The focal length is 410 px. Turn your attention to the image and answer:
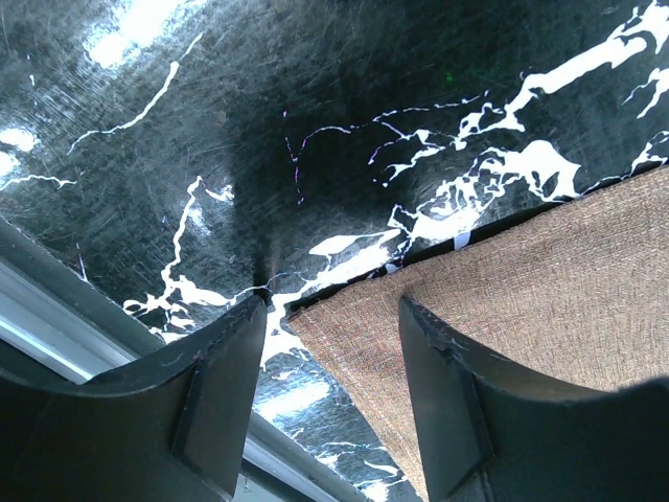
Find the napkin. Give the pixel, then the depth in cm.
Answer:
[543, 272], 14.2 cm

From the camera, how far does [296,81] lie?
4.13 inches

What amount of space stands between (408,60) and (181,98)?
0.197 feet

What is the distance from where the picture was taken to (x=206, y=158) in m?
0.117

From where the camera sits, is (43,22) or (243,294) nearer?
(43,22)

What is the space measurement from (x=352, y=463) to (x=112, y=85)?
205 millimetres

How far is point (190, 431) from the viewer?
7.6cm

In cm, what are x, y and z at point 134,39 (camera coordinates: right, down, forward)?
(-5.0, -5.3, 9.9)

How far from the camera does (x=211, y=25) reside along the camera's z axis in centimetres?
9.8

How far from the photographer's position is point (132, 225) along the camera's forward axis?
0.131 metres

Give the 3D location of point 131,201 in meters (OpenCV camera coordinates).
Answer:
(-0.063, -0.017, 0.125)

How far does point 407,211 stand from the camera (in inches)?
5.02

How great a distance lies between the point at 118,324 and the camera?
0.159 m

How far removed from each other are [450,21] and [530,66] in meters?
0.024

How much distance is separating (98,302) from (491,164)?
0.476 ft

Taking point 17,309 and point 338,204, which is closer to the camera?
point 338,204

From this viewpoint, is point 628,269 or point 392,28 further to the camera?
point 628,269

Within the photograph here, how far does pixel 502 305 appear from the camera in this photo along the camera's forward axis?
0.496 feet
